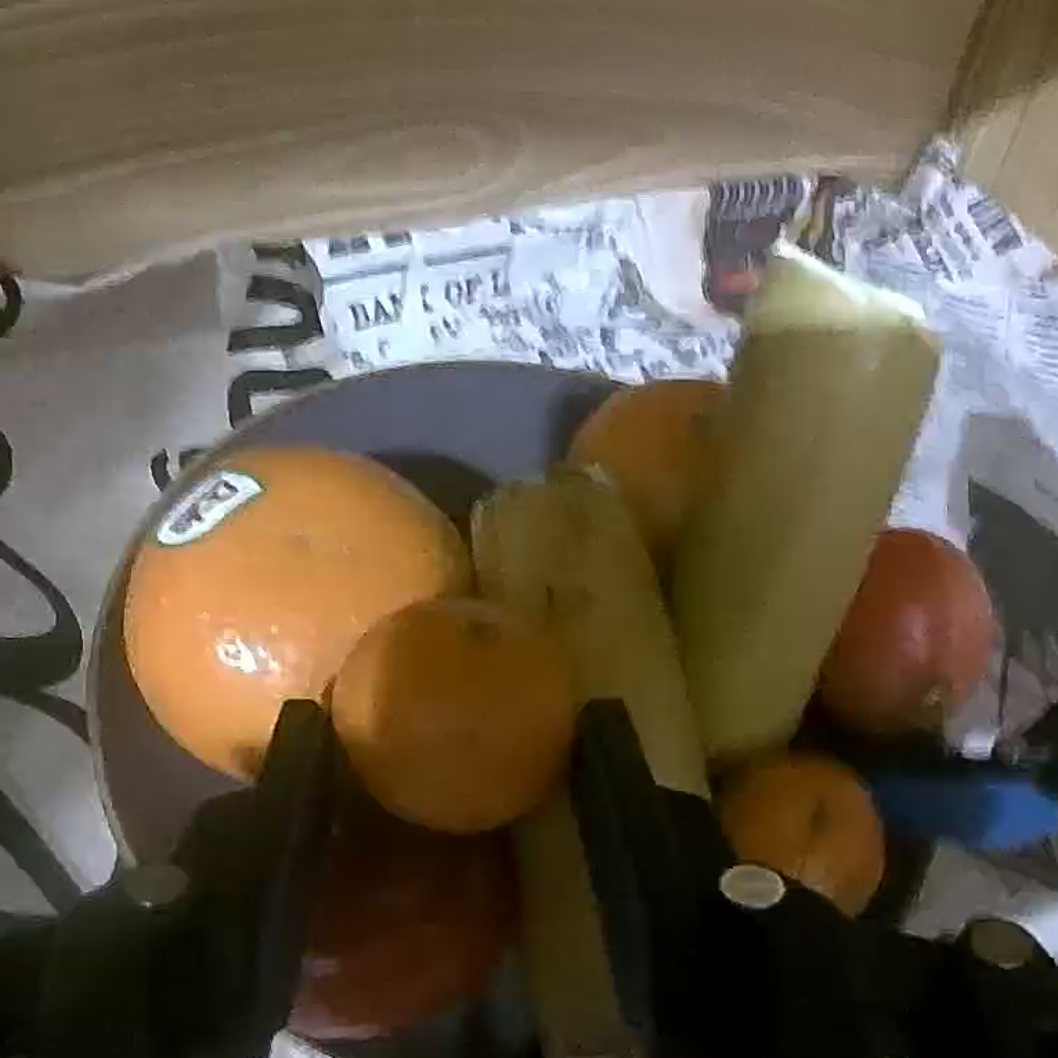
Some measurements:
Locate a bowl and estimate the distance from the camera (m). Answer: (320, 422), 0.22 meters
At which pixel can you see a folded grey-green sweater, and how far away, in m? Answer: No folded grey-green sweater in view, so I can't say.
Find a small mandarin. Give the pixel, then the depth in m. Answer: (454, 712), 0.10 meters
